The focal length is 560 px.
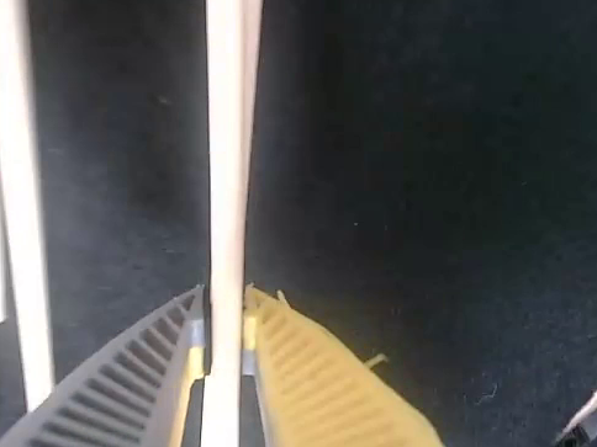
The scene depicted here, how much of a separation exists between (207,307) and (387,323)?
0.188 ft

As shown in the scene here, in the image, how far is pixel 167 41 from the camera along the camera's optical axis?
0.116 m

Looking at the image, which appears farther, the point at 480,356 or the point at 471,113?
the point at 480,356

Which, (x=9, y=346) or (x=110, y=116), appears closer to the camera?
(x=110, y=116)

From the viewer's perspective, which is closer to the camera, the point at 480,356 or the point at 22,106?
the point at 22,106

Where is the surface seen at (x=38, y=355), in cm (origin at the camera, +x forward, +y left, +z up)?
(15.4, 7.2, -3.7)

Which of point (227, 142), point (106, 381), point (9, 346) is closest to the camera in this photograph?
point (106, 381)

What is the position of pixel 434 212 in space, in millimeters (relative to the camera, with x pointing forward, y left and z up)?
(141, -34, 3)

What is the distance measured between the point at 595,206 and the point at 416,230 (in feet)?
0.143

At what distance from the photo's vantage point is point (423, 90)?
12.6 centimetres

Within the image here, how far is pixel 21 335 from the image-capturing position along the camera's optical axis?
15.0 centimetres

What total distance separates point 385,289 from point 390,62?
0.061 m

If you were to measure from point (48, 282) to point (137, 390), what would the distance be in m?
0.062

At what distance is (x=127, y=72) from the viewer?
119 millimetres

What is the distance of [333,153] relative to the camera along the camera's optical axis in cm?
13.2

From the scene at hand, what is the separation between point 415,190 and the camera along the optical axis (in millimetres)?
138

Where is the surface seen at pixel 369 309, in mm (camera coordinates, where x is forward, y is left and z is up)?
(155, -19, -24)

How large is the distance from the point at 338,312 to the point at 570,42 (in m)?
0.085

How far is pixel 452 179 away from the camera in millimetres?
137

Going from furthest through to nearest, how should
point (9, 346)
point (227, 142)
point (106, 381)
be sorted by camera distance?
1. point (9, 346)
2. point (227, 142)
3. point (106, 381)

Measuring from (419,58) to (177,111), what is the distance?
0.178 ft

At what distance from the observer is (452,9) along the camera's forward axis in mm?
118

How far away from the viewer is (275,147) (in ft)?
0.427
